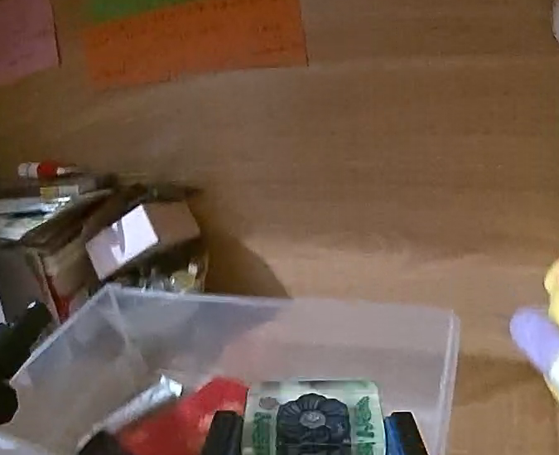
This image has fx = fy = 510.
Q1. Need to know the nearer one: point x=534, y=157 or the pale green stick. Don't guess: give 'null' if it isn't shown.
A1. null

